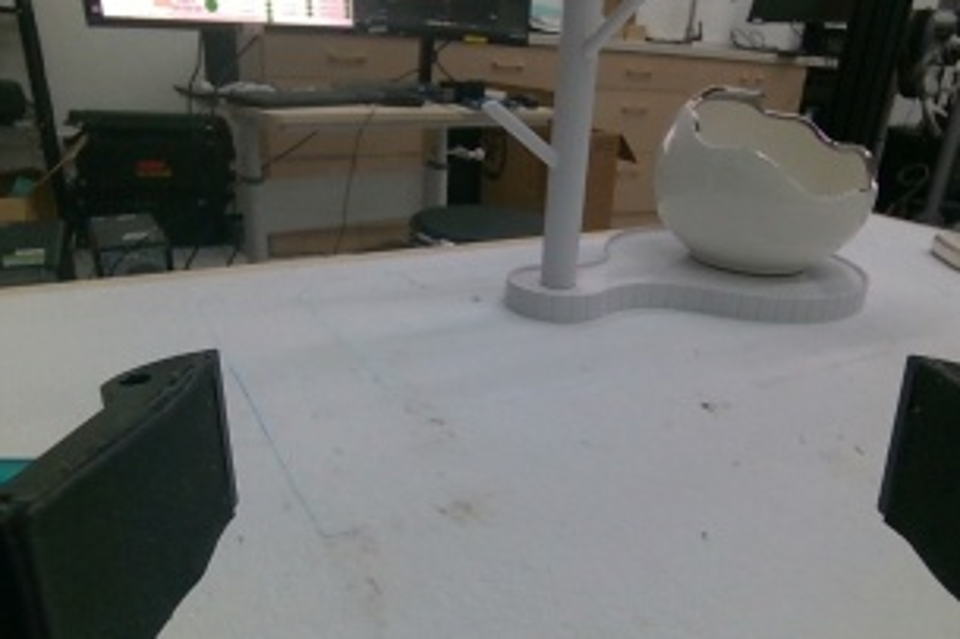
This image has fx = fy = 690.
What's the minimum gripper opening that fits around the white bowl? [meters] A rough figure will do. 0.12 m
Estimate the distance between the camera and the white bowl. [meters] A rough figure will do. 0.39 m
